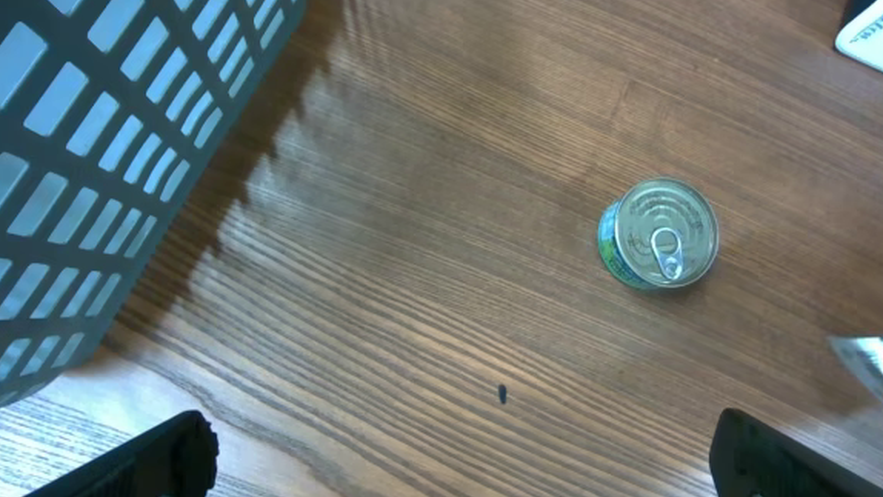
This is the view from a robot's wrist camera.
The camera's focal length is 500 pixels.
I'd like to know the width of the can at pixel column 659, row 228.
0.079 m
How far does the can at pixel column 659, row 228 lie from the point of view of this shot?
0.337 m
